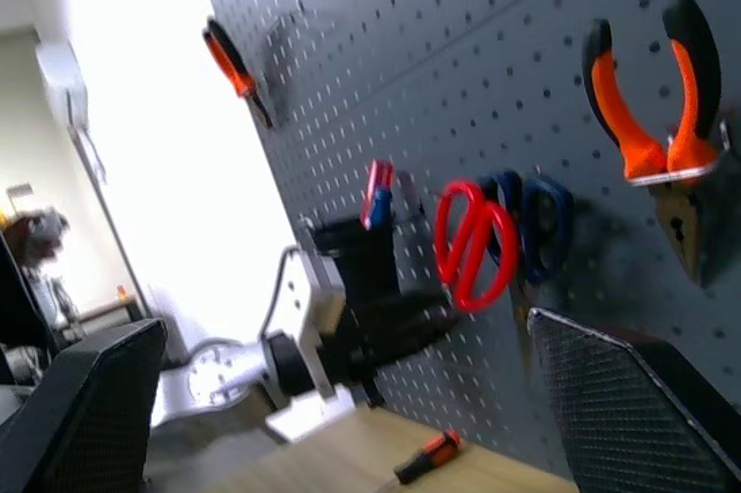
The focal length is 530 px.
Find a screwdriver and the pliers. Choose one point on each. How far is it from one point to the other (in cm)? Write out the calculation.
Screwdriver: pixel (445, 447), depth ≈ 58.7 cm
Pliers: pixel (219, 43), depth ≈ 67.7 cm
Difference in the image plane ≈ 56.0 cm
Depth difference = 67.7 − 58.7 = 9.0 cm
Total distance = √(difference in the image plane² + depth difference²) = √(56.0² + 9.0²) = 56.7 cm
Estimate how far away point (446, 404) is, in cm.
61.1
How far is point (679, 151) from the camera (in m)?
0.246
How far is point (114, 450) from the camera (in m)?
0.075
